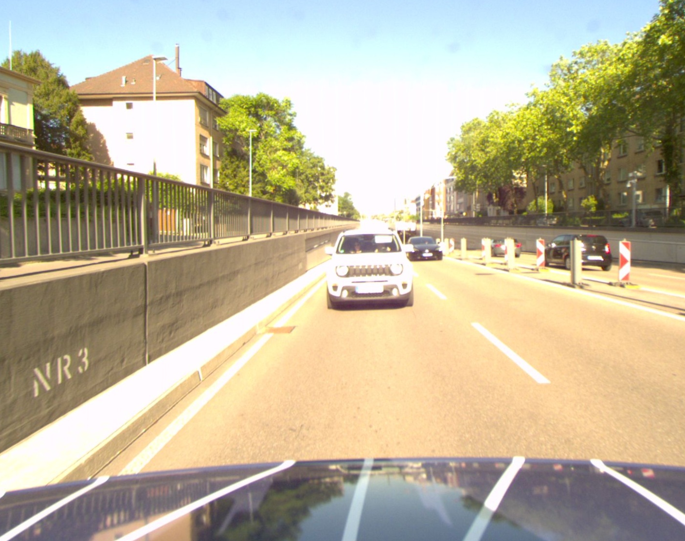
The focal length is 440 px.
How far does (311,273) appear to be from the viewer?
17.9m

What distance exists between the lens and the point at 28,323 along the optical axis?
3.31 meters

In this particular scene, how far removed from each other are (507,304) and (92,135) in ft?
131

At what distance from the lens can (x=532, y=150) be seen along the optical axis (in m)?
48.5

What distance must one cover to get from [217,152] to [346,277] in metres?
42.2

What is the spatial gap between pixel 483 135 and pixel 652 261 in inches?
1841

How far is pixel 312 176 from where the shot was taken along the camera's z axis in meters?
67.3

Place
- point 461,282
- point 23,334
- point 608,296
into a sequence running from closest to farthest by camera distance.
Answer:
1. point 23,334
2. point 608,296
3. point 461,282

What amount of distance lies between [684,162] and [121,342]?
153 ft

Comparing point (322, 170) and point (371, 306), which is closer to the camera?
point (371, 306)

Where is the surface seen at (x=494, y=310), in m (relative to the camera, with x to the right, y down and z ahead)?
(3.16, 0.80, 9.05)

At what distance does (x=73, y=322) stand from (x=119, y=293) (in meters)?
0.68

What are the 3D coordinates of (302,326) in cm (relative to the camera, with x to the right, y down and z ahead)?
(-72, 101, 839)

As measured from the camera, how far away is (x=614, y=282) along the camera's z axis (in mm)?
13028

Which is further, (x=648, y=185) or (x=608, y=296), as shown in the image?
(x=648, y=185)

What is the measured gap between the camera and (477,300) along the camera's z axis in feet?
33.9

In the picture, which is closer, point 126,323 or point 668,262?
point 126,323

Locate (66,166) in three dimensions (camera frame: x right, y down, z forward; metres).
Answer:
(-21.85, -8.37, 36.22)

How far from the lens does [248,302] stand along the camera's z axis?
902 cm

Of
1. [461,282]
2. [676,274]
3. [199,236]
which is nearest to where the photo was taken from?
[199,236]

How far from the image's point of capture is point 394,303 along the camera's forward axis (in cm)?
936

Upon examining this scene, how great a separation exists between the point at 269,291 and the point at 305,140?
38.8m

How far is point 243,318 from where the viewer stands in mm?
8465
